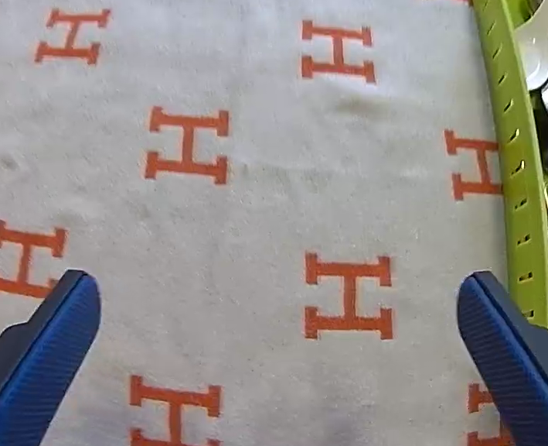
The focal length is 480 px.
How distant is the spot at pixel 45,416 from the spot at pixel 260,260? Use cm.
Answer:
around 16.4 cm
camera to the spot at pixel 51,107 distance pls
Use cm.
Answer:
around 25.8 cm
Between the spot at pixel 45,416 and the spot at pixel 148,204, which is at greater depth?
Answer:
the spot at pixel 148,204
